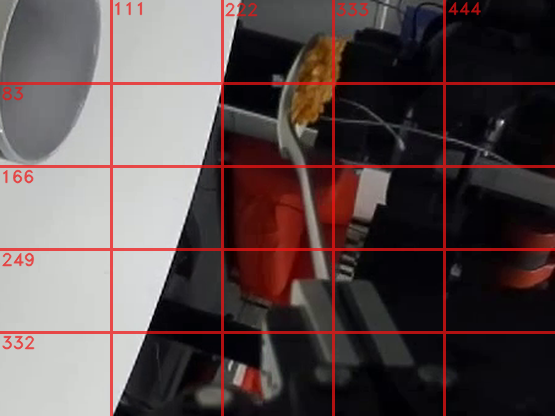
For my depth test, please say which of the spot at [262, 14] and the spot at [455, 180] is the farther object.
The spot at [262, 14].

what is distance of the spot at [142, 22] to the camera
Around 0.69m.

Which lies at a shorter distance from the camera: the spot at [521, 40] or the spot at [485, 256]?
The spot at [521, 40].

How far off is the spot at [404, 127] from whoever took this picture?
Around 1.99m.

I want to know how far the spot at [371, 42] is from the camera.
Around 2.14m.

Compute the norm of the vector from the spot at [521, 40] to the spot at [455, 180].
Around 0.36m.

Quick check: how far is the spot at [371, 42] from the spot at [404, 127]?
Around 0.28m.

